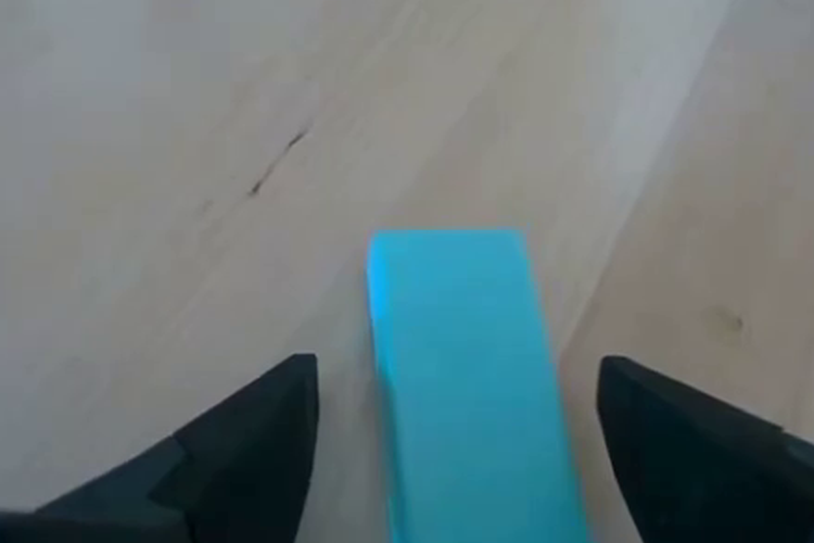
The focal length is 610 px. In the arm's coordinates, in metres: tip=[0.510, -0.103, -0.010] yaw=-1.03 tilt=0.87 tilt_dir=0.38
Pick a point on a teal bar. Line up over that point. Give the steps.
Teal bar: at (475, 399)
Spot straight below the gripper: (467, 399)
Offset right in the image ≈ -0.001 m
Offset up in the image ≈ -0.002 m
Image right, in the arm's axes = (cos(yaw), sin(yaw)) = (cos(-1.03), sin(-1.03)) = (0.515, -0.857)
Image up, in the arm's axes = (-sin(yaw), cos(yaw)) = (0.857, 0.515)
Move = offset right * image right + offset up * image up = -0.001 * (0.515, -0.857) + (-0.002) * (0.857, 0.515) = (-0.002, 0.000) m
Target = tip + move = (0.510, -0.103) + (-0.002, 0.000) = (0.508, -0.103) m
Distance to move = sqrt((-0.002)^2 + 0.000^2) = 0.002 m
Already lined up (within 0.02 m)? 0.002 < 0.02, so yes
